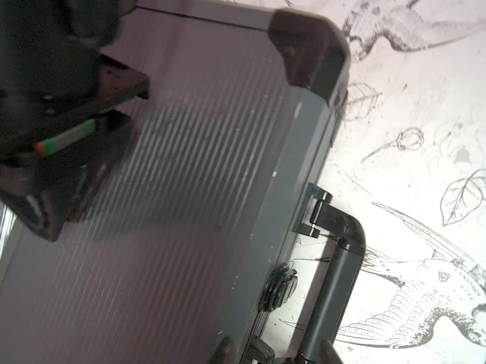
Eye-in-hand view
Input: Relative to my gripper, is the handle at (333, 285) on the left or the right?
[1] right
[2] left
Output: [1]
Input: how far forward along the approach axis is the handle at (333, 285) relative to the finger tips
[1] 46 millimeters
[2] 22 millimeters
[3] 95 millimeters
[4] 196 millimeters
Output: [3]
